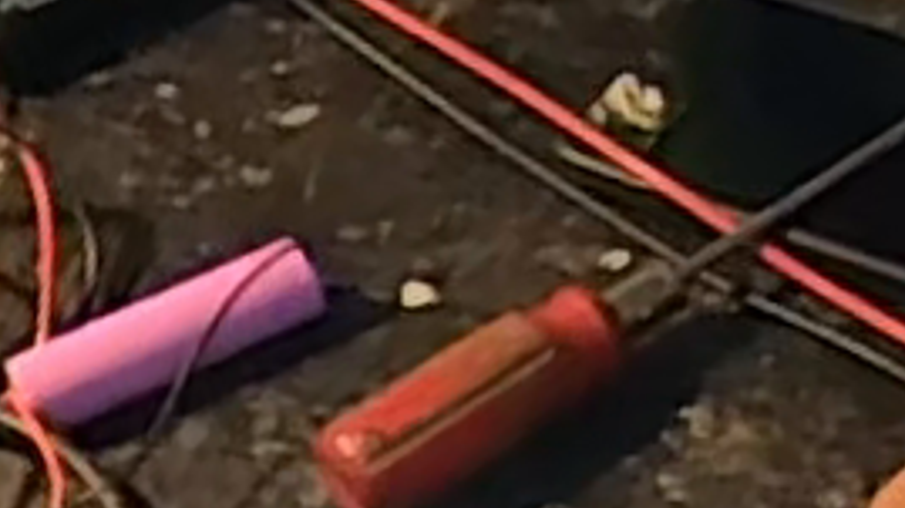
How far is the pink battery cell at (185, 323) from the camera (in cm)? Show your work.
Endpoints: (13, 404), (318, 269)
True size: about 7.0 cm
Size in pixels = sqrt((318 - 13)^2 + (404 - 269)^2) = 334 px
Focal length: about 2140 px
Distance from the camera = focal length * true size / size in pixels = 2140 * 7.0 / 334 = 44.9 cm
